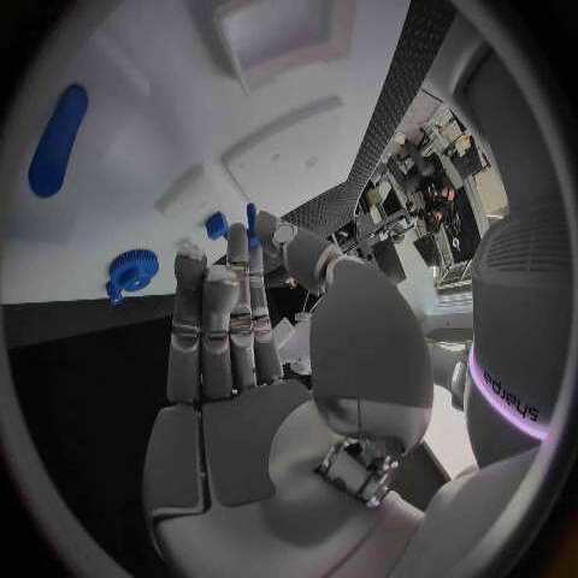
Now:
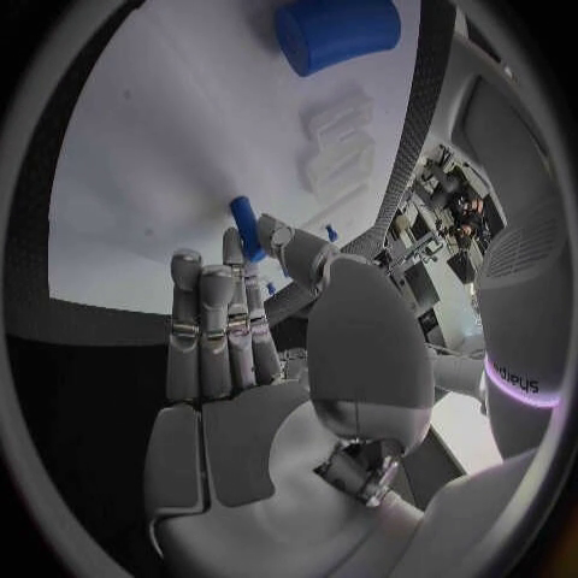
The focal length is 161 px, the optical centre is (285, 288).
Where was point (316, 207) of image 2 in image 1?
[249, 123]
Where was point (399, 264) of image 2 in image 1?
[367, 238]
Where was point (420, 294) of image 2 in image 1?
[387, 270]
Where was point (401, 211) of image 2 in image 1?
[374, 184]
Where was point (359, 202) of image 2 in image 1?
[327, 135]
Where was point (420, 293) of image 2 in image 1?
[387, 269]
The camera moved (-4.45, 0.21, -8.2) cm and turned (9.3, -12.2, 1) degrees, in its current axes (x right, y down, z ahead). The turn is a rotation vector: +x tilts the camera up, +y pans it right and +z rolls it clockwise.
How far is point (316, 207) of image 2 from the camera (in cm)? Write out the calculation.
Match in image 1: (249, 123)
Lens distortion: too large to triangulate
Estimated depth: about 19.1 cm
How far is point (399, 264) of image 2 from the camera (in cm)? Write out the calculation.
Match in image 1: (367, 238)
Lens distortion: too large to triangulate
Estimated depth: about 103.3 cm
